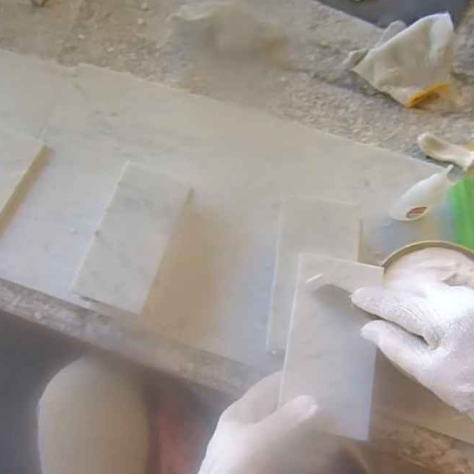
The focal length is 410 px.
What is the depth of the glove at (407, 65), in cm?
51.3
